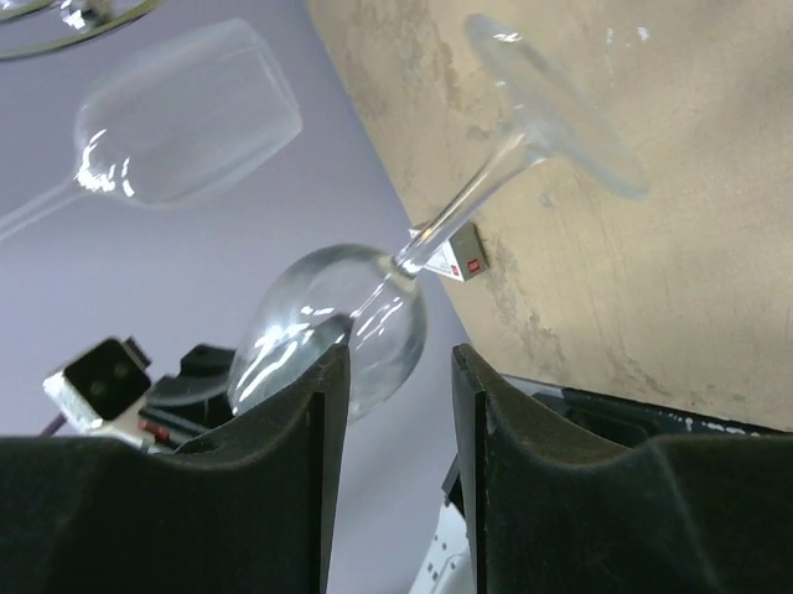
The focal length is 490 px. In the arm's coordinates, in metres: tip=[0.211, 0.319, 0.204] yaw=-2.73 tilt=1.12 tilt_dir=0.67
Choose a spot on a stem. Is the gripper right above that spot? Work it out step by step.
Stem: at (416, 253)
Going straight down, the gripper lands: right of the picture
Offset right in the picture ≈ -0.037 m
Offset up in the picture ≈ -0.013 m
Picture right, in the arm's axes = (cos(yaw), sin(yaw)) = (cos(-2.73), sin(-2.73)) = (-0.916, -0.400)
Picture up, in the arm's axes = (-sin(yaw), cos(yaw)) = (0.400, -0.916)
Move = offset right × picture right + offset up × picture up = -0.037 × (-0.916, -0.400) + (-0.013) × (0.400, -0.916) = (0.029, 0.027) m
Target = tip + move = (0.211, 0.319) + (0.029, 0.027) = (0.240, 0.346) m
Distance to move = √(0.029² + 0.027²) = 0.040 m
Lined up (within 0.02 m)? 0.040 ≥ 0.02, so no
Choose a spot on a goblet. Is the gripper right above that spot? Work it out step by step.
Goblet: at (362, 285)
Going straight down, the gripper lands: right of the picture
Offset right in the picture ≈ -0.036 m
Offset up in the picture ≈ -0.017 m
Picture right, in the arm's axes = (cos(yaw), sin(yaw)) = (cos(-2.73), sin(-2.73)) = (-0.916, -0.400)
Picture up, in the arm's axes = (-sin(yaw), cos(yaw)) = (0.400, -0.916)
Move = offset right × picture right + offset up × picture up = -0.036 × (-0.916, -0.400) + (-0.017) × (0.400, -0.916) = (0.026, 0.030) m
Target = tip + move = (0.211, 0.319) + (0.026, 0.030) = (0.237, 0.349) m
Distance to move = √(0.026² + 0.030²) = 0.040 m
Lined up (within 0.02 m)? 0.040 ≥ 0.02, so no
